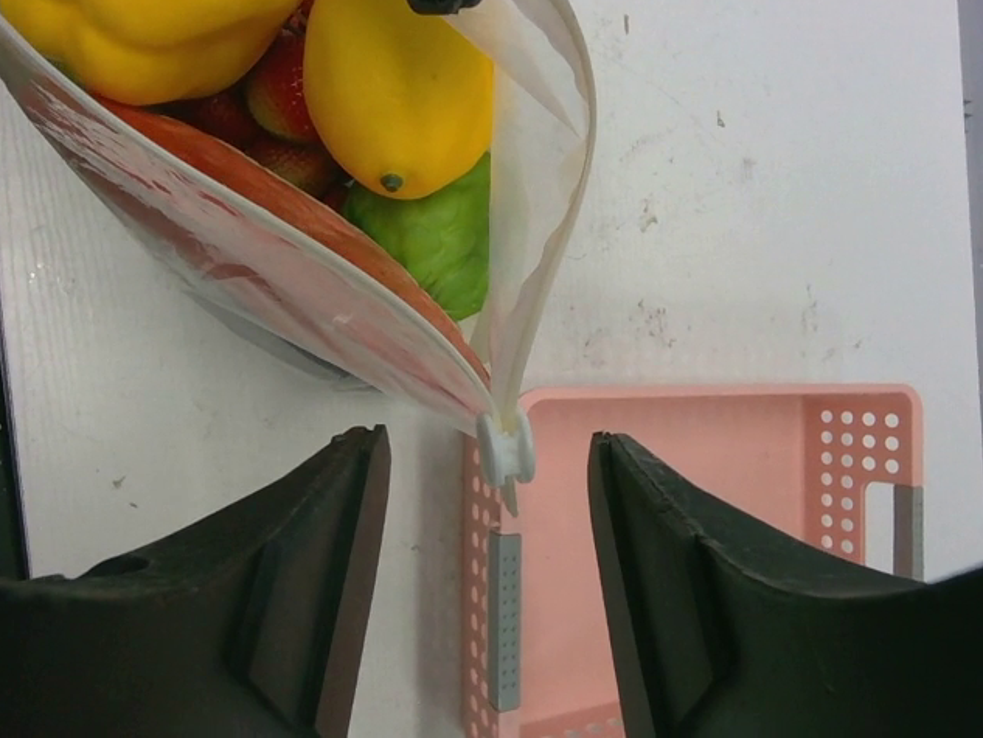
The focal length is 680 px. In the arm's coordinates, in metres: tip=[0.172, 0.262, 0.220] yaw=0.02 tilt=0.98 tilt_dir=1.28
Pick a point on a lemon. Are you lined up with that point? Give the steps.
Lemon: at (396, 73)
Going straight down, the gripper lands at: (486, 446)
Gap right in the picture ≈ -0.009 m
Gap up in the picture ≈ 0.101 m
Picture right, in the arm's axes = (cos(yaw), sin(yaw)) = (cos(0.02), sin(0.02)) = (1.000, 0.020)
Picture up, in the arm's axes = (-sin(yaw), cos(yaw)) = (-0.020, 1.000)
Move = gap right × picture right + gap up × picture up = -0.009 × (1.000, 0.020) + 0.101 × (-0.020, 1.000) = (-0.011, 0.101) m
Goal = tip + move = (0.172, 0.262) + (-0.011, 0.101) = (0.161, 0.363) m
Distance to move = √((-0.011)² + 0.101²) = 0.102 m
Lined up (within 0.02 m)? 0.102 ≥ 0.02, so no
